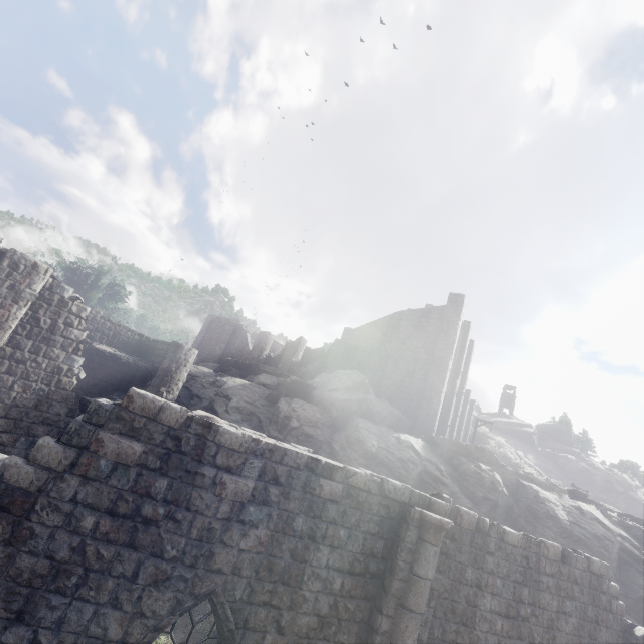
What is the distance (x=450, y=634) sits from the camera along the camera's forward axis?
7.71 m

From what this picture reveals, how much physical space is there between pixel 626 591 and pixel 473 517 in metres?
16.0

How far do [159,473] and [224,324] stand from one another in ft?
118

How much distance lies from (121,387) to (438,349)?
963 inches

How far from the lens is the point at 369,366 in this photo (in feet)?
95.9

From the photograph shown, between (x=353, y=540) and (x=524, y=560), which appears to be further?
(x=524, y=560)

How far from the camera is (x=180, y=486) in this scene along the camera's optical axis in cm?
598

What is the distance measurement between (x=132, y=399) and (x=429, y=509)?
718 cm

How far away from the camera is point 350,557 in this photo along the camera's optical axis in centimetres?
705

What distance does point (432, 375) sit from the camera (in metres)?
26.0

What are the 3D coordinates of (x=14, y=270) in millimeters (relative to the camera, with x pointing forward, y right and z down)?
(11281, -10770, -1816)

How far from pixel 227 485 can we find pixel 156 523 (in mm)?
1308

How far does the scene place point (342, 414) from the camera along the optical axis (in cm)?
2102

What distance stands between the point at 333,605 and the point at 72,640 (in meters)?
4.58

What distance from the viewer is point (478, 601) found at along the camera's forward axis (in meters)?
8.18

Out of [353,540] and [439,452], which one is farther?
[439,452]

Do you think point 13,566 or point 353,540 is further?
point 353,540

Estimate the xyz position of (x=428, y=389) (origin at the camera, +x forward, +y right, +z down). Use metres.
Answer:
(25.62, 8.45, 5.41)

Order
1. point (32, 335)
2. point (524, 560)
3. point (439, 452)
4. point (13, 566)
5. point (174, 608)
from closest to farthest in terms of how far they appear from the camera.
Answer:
point (13, 566) → point (174, 608) → point (524, 560) → point (32, 335) → point (439, 452)

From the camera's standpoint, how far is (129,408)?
19.3 ft

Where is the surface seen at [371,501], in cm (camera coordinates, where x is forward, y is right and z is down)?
(742, 115, 414)

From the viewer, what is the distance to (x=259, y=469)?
21.4ft

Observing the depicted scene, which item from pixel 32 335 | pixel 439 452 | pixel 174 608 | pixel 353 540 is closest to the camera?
pixel 174 608
